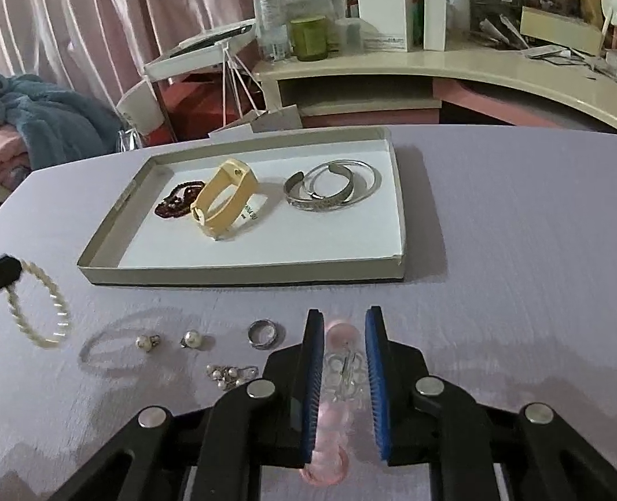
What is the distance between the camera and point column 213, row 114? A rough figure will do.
74 centimetres
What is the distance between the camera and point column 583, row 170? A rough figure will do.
30 centimetres
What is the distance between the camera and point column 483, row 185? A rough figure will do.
31 centimetres
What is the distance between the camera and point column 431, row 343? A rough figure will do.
21 centimetres
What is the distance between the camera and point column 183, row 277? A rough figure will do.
27 centimetres
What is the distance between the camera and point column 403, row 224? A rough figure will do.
26 centimetres
